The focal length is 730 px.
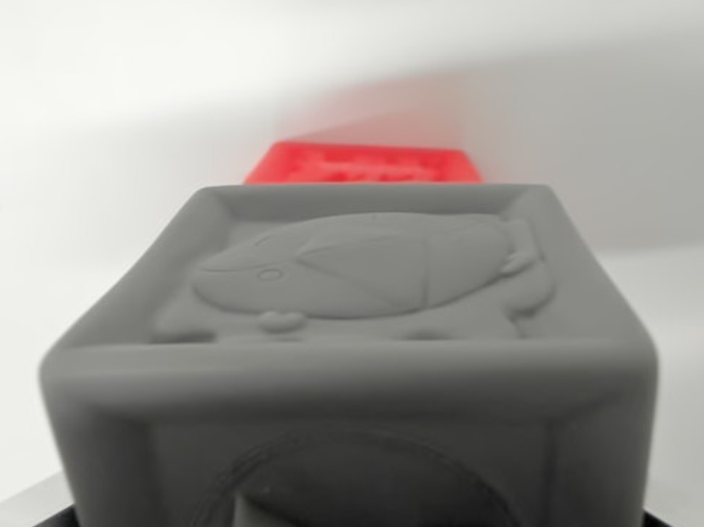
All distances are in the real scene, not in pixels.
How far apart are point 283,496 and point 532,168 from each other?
0.145 m

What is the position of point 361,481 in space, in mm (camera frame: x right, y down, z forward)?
(1, 22, 75)

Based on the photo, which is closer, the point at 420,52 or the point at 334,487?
the point at 334,487

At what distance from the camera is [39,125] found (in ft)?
0.663

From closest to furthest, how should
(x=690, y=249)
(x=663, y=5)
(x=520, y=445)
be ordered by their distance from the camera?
(x=520, y=445)
(x=663, y=5)
(x=690, y=249)

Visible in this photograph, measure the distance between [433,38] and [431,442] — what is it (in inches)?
5.55

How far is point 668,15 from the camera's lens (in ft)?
0.608

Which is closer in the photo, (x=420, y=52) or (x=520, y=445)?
(x=520, y=445)

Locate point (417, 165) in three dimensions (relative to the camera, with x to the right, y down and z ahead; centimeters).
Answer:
(1.7, -2.5, 18.4)

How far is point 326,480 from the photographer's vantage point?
2.97 inches

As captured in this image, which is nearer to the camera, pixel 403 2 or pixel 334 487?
pixel 334 487

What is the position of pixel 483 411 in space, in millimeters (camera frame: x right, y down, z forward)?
(13, 15, 72)

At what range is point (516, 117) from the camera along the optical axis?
7.70 inches

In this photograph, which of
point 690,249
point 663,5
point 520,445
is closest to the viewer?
point 520,445

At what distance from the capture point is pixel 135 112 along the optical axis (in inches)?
7.86

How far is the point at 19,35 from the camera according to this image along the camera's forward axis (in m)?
0.194

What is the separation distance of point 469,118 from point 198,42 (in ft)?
0.246

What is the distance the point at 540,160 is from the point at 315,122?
0.207ft

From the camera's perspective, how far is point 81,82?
0.198m

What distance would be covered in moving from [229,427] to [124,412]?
0.034 feet

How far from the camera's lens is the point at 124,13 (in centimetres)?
19.1

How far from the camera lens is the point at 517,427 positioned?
7.3 centimetres

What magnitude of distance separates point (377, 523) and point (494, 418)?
0.057 ft
